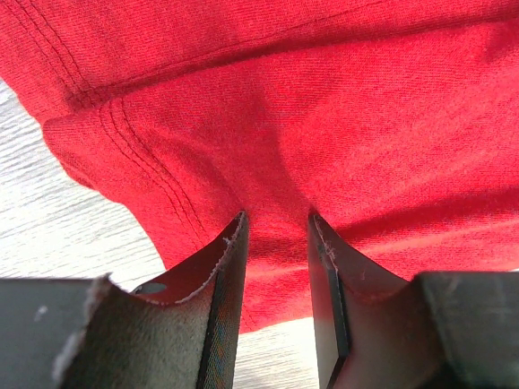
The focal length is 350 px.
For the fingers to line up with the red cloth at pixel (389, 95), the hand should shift 1.5 in right.
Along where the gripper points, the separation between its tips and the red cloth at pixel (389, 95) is 0.6 in.
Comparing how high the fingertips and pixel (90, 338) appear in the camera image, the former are higher.
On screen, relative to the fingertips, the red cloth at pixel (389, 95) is higher.
